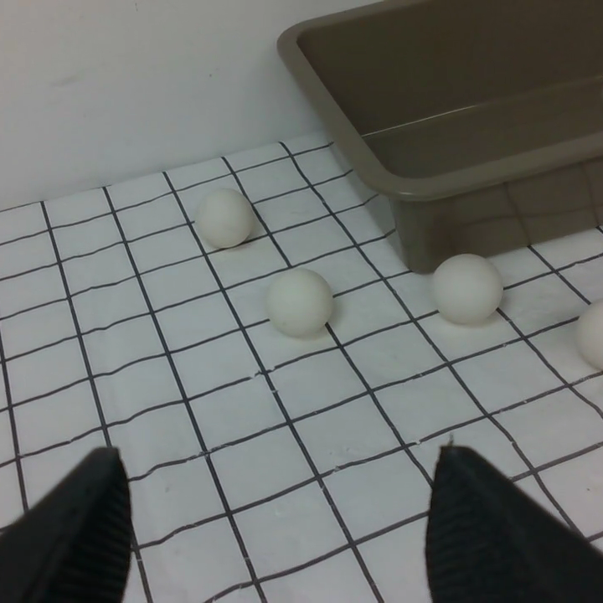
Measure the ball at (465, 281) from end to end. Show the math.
Actual span ≈ 4.1 cm
Opposite edges: (461, 254), (473, 324)
Apparent span = √((473 - 461)² + (324 - 254)²) = 71 px
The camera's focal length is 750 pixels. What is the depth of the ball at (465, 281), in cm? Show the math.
Depth = focal length × actual span / apparent span = 750 × 4.1 / 71 = 43.3 cm
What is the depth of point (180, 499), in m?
0.384
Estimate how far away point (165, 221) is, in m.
0.548
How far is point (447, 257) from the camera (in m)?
0.464
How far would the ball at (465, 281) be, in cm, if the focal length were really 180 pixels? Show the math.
Depth = focal length × actual span / apparent span = 180 × 4.1 / 71 = 10.4 cm
